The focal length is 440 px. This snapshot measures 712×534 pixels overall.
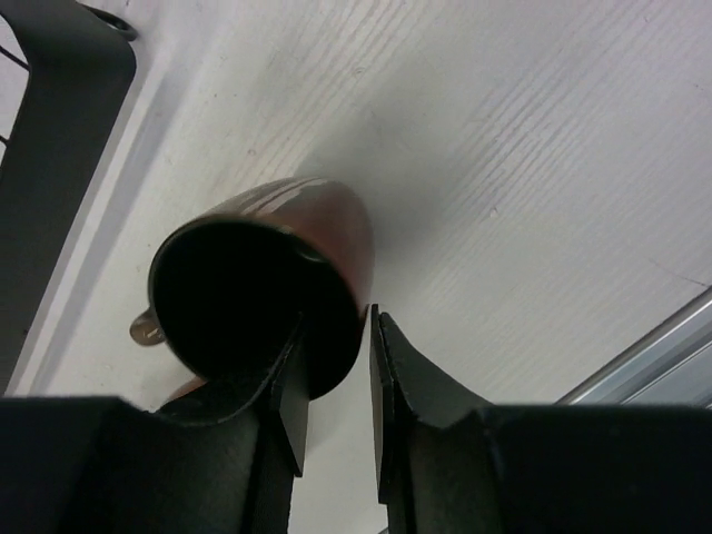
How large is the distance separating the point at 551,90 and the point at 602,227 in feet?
0.207

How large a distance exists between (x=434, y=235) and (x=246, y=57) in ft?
0.365

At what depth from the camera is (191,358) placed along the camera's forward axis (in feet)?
0.454

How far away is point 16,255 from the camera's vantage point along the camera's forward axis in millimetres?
178

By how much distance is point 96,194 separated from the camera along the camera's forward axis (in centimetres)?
21.7

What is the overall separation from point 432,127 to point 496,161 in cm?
3.1

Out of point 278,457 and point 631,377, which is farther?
point 631,377

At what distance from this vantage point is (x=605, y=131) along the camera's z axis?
171 millimetres

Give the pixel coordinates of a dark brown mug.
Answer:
[323,223]

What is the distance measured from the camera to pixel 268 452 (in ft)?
0.264

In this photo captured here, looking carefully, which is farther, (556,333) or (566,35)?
(556,333)

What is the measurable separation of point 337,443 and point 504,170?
186 mm

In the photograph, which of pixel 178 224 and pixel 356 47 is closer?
pixel 356 47

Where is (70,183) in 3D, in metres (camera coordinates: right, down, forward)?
(-0.121, -0.036, 0.178)

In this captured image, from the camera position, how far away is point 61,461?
0.108 feet

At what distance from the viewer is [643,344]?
20.6cm

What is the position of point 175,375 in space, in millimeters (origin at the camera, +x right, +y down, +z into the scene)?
(-114, 64, 262)

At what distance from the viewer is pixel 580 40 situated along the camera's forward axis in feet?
0.524
